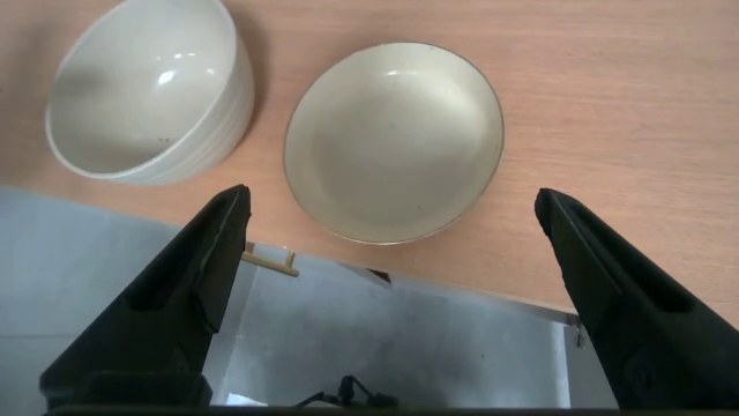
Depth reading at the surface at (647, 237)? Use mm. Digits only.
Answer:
229
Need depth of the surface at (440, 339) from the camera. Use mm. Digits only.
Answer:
958
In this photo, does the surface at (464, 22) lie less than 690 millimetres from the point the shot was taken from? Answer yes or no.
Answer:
yes
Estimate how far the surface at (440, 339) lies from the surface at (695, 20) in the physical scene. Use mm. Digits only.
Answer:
829
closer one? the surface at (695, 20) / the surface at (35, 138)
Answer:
surface at (695, 20)
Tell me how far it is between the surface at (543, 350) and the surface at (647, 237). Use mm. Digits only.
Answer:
764
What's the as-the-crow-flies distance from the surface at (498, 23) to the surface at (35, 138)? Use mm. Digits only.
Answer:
479
